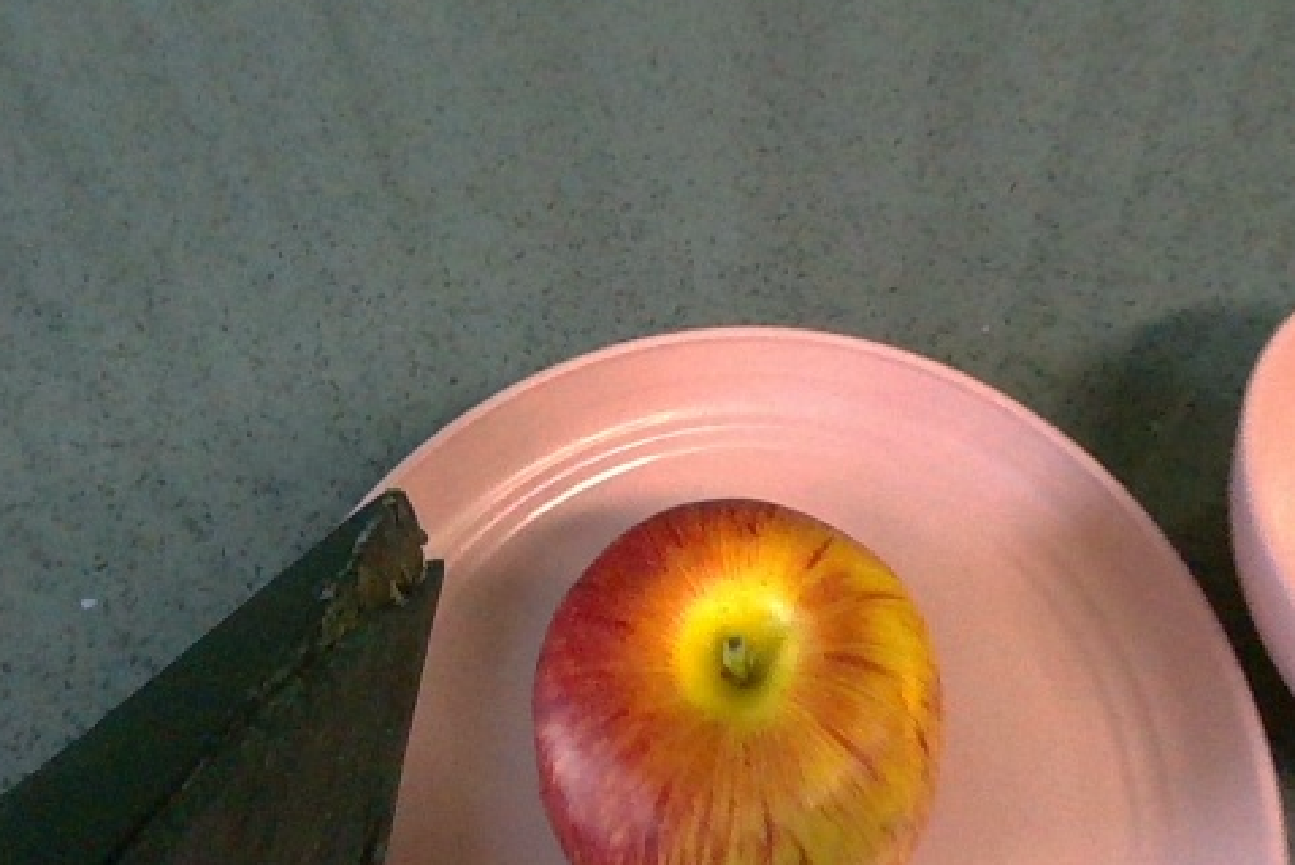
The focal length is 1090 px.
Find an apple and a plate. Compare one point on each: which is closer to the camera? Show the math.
Apple: at (735, 681), depth ~ 17.0 cm
Plate: at (1109, 771), depth ~ 21.5 cm
Compare the depths: 17.0 < 21.5
Closer: apple
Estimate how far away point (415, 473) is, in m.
0.237
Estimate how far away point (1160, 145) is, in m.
0.361
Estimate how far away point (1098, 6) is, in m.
0.415
